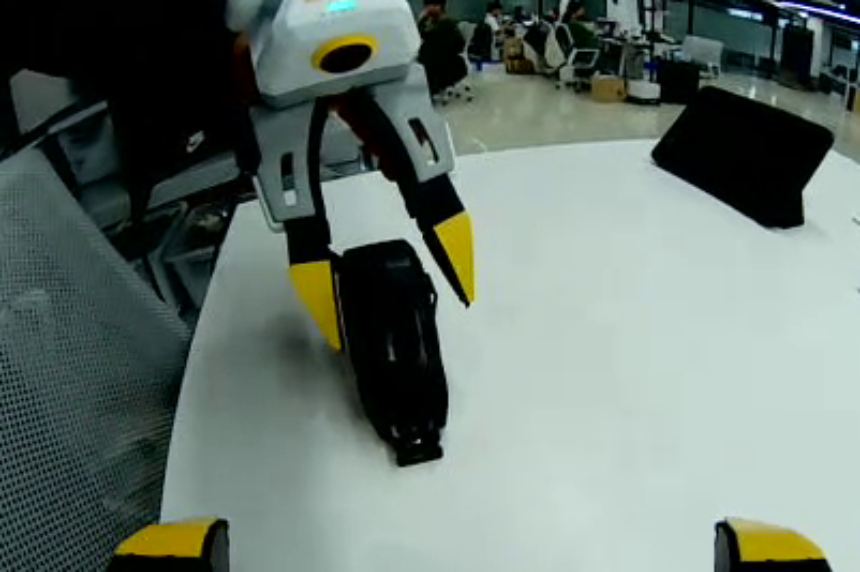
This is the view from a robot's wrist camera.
How big is the hair clipper seen at (393,350) along its longest side? 11.1cm.
teleop here, will the hair clipper seen at (393,350) fit between the pads at 10cm open? Return a boolean. True
